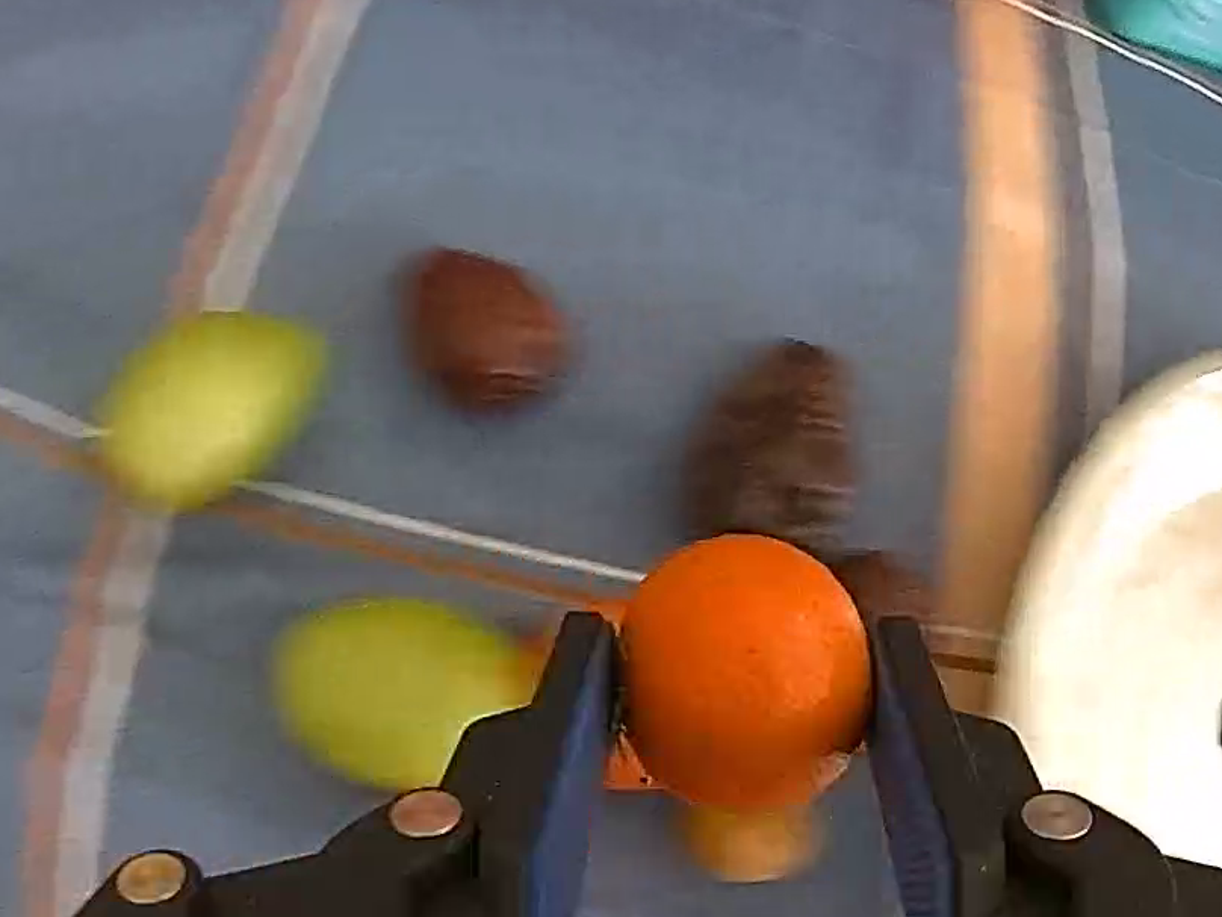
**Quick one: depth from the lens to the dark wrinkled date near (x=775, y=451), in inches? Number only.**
7.6

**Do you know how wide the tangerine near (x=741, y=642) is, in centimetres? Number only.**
2.8

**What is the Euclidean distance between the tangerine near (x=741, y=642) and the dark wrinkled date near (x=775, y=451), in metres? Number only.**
0.095

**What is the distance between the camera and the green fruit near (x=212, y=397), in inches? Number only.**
6.5

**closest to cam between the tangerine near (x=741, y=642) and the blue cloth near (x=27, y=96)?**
tangerine

